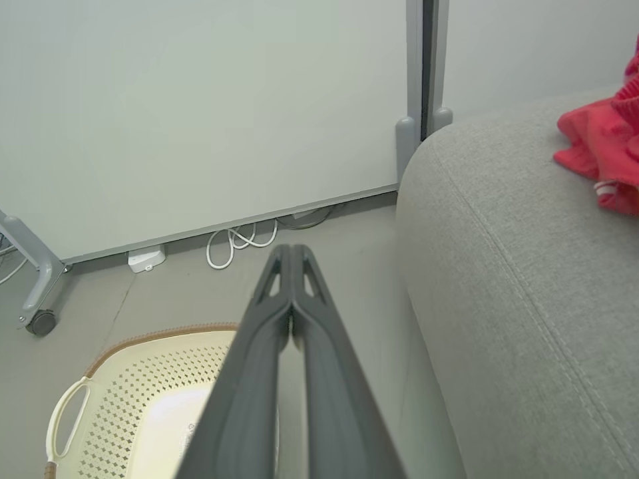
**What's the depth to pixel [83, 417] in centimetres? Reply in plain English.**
The depth of pixel [83, 417] is 42.6 centimetres.

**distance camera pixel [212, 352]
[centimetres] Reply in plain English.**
From the viewpoint of this photo, pixel [212, 352] is 51.5 centimetres away.

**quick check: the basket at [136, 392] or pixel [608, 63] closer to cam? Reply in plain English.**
Comparing the basket at [136, 392] and pixel [608, 63], the smaller distance from the camera belongs to the basket at [136, 392].

